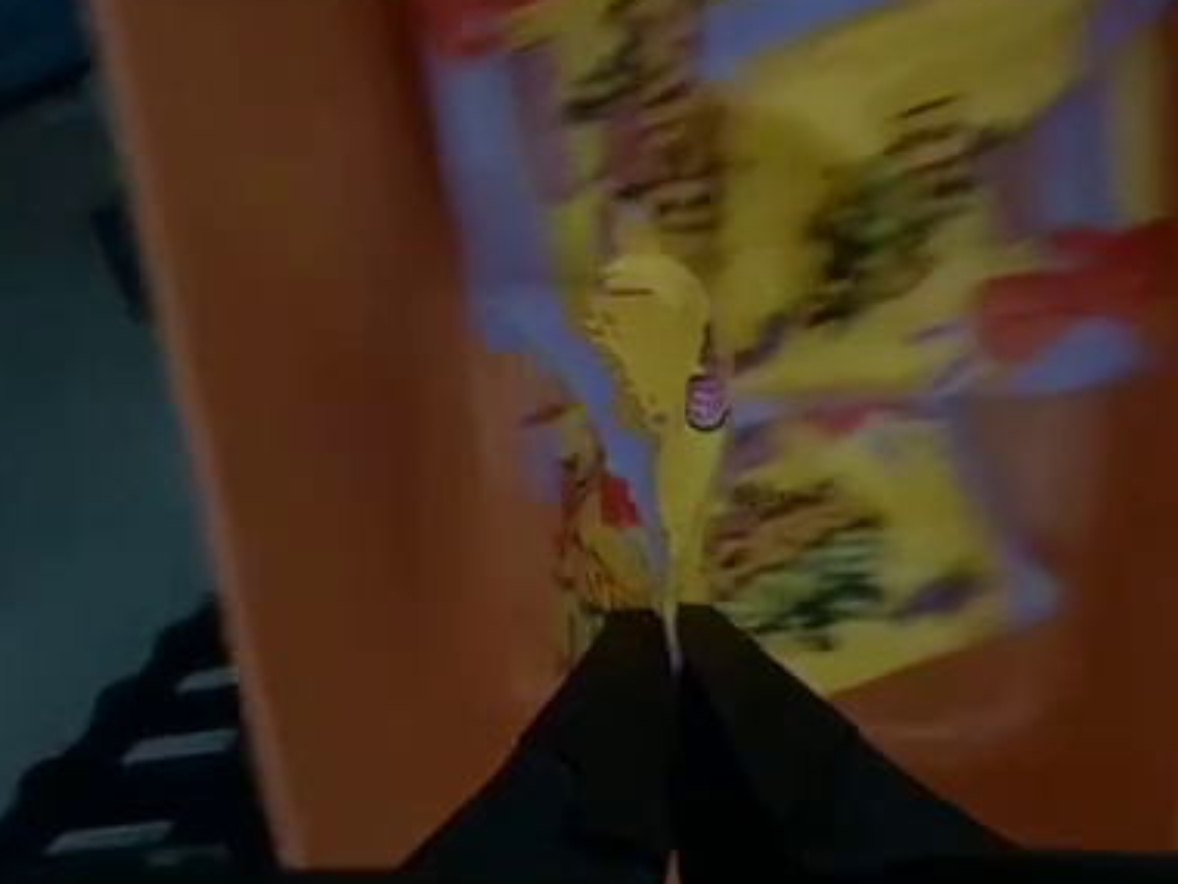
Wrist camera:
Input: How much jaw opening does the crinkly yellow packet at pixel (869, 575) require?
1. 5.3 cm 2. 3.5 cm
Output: 1.
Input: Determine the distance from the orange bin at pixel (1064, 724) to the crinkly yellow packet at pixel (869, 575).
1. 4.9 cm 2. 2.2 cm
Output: 1.
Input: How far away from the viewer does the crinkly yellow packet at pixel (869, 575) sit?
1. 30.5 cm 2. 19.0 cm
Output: 2.
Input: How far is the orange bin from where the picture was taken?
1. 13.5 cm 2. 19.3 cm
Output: 2.
